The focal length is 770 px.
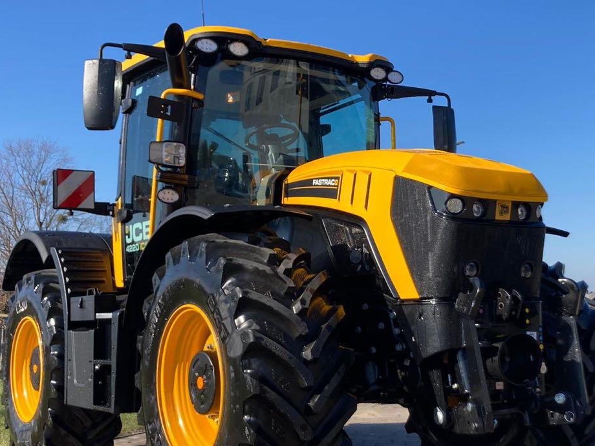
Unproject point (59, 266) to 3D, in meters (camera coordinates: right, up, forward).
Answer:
(-1.91, -0.35, 6.23)

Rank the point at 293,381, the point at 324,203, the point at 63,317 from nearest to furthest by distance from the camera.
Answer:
the point at 293,381 < the point at 324,203 < the point at 63,317

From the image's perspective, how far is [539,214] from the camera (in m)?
4.31

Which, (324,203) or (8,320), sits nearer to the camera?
(324,203)

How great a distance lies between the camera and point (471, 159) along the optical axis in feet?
14.6

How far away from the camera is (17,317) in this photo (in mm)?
7056

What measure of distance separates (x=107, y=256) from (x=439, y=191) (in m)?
3.52

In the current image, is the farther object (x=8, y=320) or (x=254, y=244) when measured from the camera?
(x=8, y=320)

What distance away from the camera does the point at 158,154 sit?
16.3 ft

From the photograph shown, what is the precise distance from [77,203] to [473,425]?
424 centimetres

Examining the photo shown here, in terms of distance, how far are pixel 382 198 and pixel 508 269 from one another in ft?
2.56

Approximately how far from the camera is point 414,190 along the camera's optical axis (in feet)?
13.2

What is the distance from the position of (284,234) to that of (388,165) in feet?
2.80

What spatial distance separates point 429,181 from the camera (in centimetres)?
399

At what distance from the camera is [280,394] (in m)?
3.68

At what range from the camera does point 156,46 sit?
5476 millimetres

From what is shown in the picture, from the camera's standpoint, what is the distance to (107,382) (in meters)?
5.43

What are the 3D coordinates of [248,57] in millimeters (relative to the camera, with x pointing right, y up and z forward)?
(-334, 1139, 5305)

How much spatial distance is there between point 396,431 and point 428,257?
15.1ft

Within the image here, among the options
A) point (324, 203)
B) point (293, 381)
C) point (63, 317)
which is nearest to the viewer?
point (293, 381)

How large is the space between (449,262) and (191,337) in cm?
167

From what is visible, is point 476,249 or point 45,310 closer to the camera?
point 476,249

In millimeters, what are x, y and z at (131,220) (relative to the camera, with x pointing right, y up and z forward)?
(-1285, 17, 6008)
